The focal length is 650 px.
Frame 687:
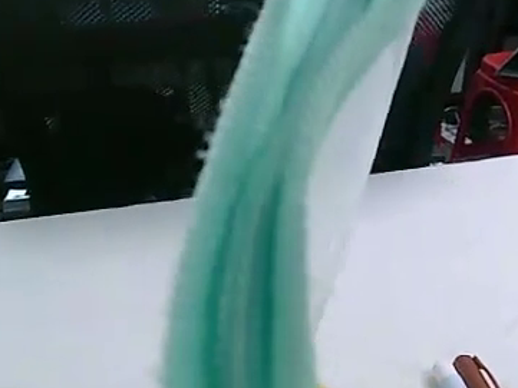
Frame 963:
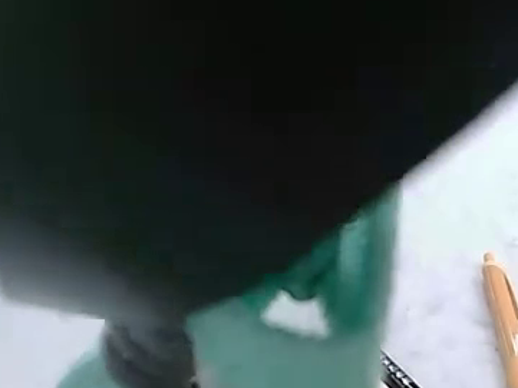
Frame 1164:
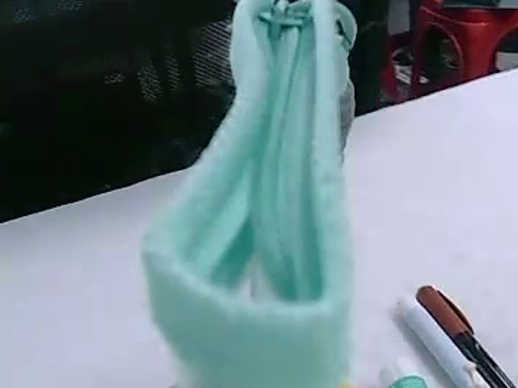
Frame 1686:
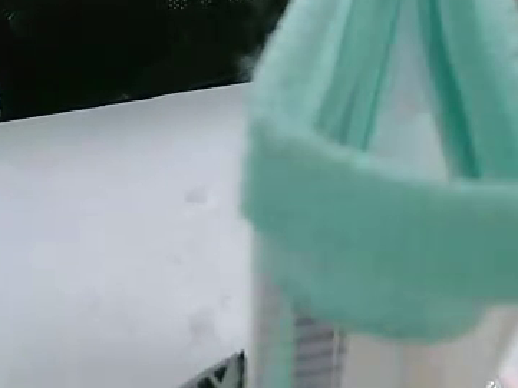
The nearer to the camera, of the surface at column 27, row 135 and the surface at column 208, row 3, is the surface at column 27, row 135.
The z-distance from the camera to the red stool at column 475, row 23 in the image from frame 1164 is 1.49 m.
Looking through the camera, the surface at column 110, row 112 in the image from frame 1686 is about 0.46 m away.
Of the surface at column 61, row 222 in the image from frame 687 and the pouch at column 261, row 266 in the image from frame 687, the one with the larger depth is the surface at column 61, row 222 in the image from frame 687.
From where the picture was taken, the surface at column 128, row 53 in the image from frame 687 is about 0.56 m away.
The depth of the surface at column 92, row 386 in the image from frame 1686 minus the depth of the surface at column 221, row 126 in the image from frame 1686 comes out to -0.16 m.
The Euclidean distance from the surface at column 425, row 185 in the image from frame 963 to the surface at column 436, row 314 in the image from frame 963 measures 0.12 m.
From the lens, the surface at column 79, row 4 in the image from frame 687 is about 0.52 m away.
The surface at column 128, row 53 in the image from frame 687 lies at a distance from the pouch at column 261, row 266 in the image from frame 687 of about 0.50 m.
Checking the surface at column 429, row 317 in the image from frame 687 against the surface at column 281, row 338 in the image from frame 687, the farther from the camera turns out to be the surface at column 429, row 317 in the image from frame 687.
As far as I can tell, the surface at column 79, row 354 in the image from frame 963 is 0.37 m from the camera.
